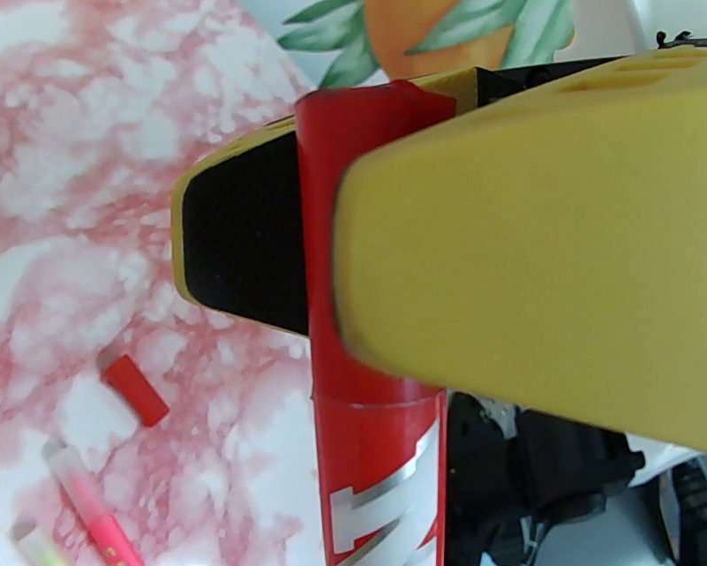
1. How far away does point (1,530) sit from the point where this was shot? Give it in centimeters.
It's about 20.7 cm away.
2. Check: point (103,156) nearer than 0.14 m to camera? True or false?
False.
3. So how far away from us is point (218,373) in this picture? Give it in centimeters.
It's 34.3 cm away.
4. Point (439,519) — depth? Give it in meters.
About 0.063 m.
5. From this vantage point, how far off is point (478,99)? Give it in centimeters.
Roughly 9.8 cm.
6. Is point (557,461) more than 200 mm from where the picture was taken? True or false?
True.
